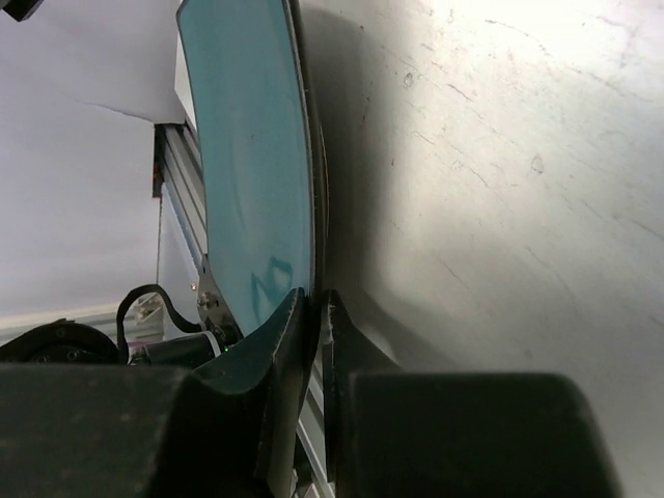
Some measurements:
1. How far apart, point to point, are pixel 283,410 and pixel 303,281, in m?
Roughly 0.056 m.
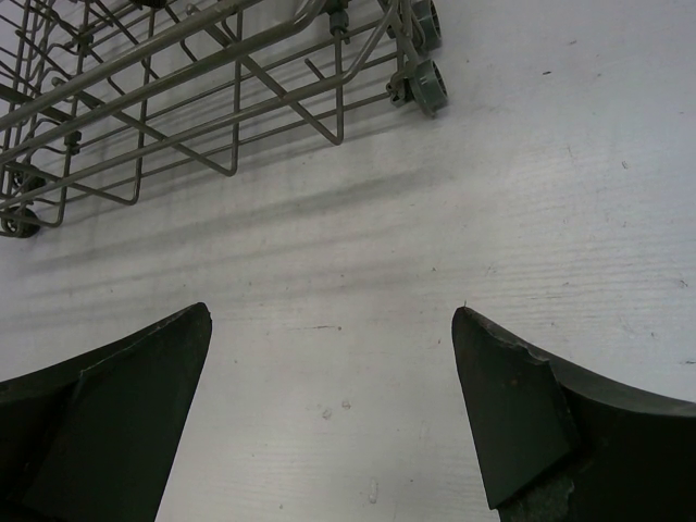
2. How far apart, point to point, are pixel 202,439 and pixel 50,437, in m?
Roughly 0.274 m.
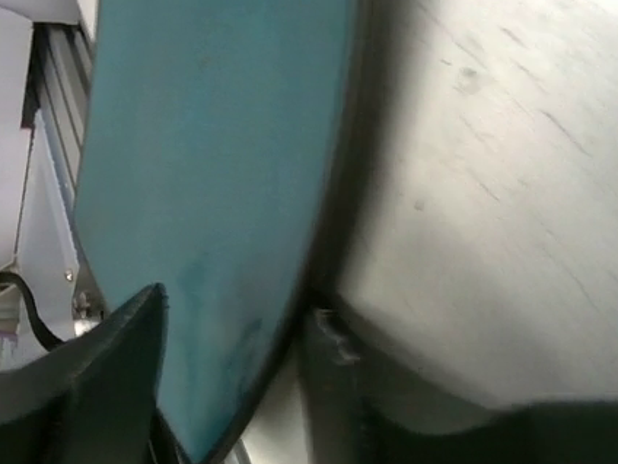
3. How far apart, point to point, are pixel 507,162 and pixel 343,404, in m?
Roughly 0.053 m.
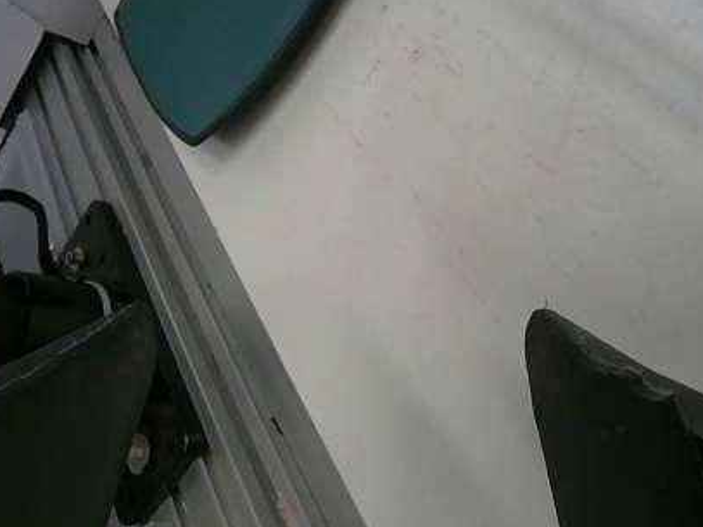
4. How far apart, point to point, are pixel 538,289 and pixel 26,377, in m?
Roughly 0.161 m.
